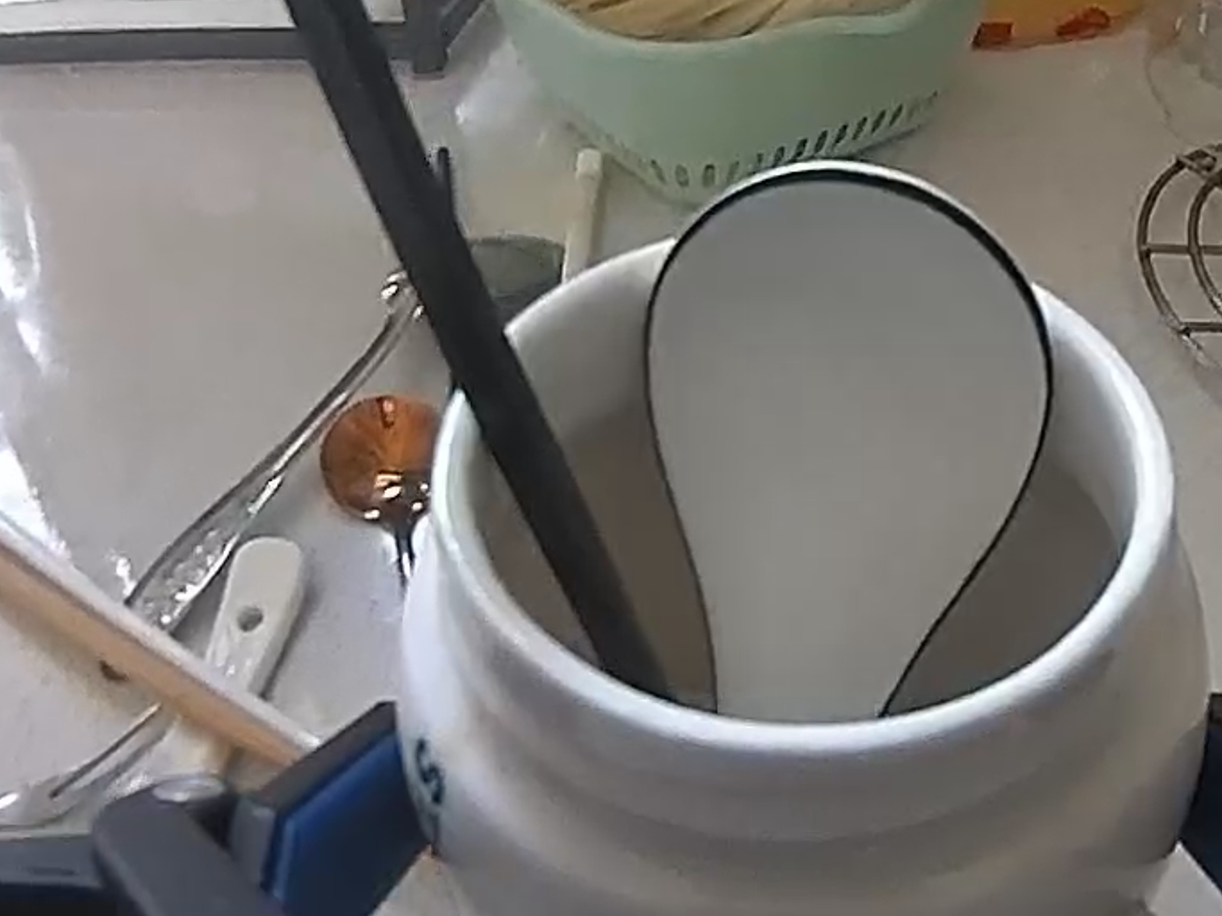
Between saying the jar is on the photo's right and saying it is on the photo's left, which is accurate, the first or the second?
The first.

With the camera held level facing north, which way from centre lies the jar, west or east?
East.

